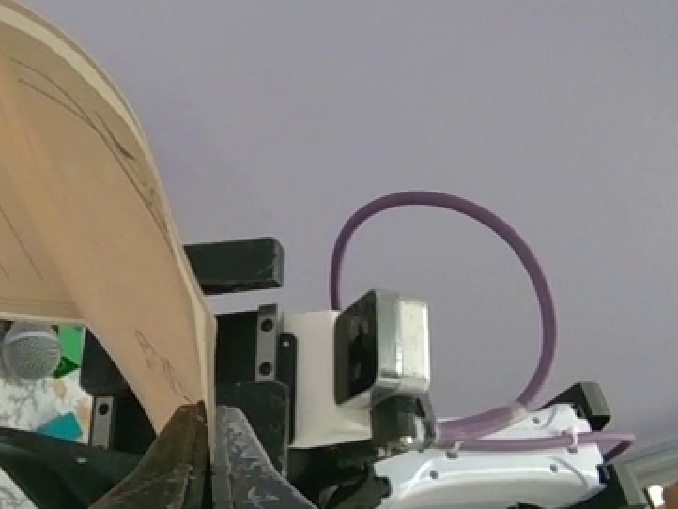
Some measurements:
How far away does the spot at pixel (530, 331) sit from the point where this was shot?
93.2 centimeters.
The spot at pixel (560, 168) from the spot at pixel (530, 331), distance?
18.8 centimeters.
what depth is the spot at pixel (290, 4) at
81.6 centimeters.
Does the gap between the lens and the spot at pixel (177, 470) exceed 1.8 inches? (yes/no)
Yes.
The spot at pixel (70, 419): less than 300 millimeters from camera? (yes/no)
No.
